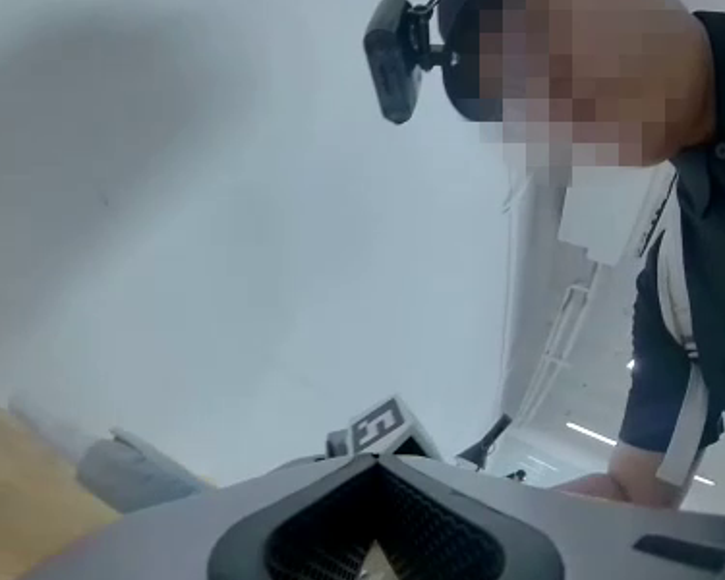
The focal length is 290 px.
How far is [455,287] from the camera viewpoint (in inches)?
41.07

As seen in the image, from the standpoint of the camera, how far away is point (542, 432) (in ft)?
16.769

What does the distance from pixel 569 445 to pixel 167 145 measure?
698.0cm

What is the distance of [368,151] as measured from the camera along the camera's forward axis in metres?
0.511

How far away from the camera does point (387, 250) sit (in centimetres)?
64.5

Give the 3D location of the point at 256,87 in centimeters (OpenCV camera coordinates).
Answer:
(-13.6, -25.8, 32.4)

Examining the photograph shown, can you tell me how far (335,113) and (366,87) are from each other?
9.2 centimetres

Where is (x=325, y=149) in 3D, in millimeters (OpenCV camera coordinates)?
(-59, -222, 439)

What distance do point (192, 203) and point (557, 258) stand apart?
328.3cm

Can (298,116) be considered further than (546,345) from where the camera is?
No

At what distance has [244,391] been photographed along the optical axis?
0.445 metres

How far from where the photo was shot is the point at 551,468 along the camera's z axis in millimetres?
4479

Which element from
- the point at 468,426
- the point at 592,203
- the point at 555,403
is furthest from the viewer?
the point at 555,403

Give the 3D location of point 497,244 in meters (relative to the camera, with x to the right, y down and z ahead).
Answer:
(0.666, -0.230, 1.356)

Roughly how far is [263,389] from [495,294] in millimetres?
1499

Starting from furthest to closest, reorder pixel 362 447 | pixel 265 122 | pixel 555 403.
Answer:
pixel 555 403 > pixel 265 122 > pixel 362 447

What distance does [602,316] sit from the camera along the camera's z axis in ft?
9.510

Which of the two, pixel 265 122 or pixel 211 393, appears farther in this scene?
pixel 211 393

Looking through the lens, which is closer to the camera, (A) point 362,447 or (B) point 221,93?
(A) point 362,447

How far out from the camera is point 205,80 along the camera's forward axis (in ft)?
0.906

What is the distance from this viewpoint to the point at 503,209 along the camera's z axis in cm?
126.0

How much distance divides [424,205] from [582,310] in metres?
2.490

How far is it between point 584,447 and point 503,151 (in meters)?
6.313
